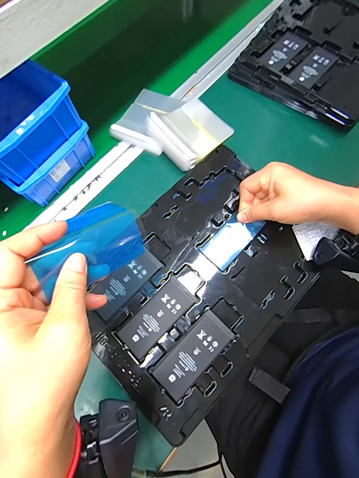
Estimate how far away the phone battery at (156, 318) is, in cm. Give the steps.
Opposite edges: (186, 289), (127, 348)
True size: about 10.3 cm
Size in pixels = sqrt((186 - 127)^2 + (348 - 289)^2) = 83 px
Focal length: about 260 px
Depth = focal length * true size / size in pixels = 260 * 10.3 / 83 = 32.3 cm
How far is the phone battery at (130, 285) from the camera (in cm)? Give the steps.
Opposite edges: (97, 311), (154, 256)
True size: about 10.3 cm
Size in pixels = sqrt((154 - 97)^2 + (311 - 256)^2) = 79 px
Depth = focal length * true size / size in pixels = 260 * 10.3 / 79 = 33.9 cm
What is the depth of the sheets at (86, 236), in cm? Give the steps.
Opposite edges: (31, 272), (137, 224)
True size: about 9.6 cm
Size in pixels = sqrt((137 - 31)^2 + (272 - 224)^2) = 116 px
Depth = focal length * true size / size in pixels = 260 * 9.6 / 116 = 21.5 cm
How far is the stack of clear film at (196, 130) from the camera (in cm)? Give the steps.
Opposite edges: (151, 111), (196, 164)
True size: about 10.8 cm
Size in pixels = sqrt((196 - 151)^2 + (164 - 111)^2) = 70 px
Depth = focal length * true size / size in pixels = 260 * 10.8 / 70 = 40.1 cm
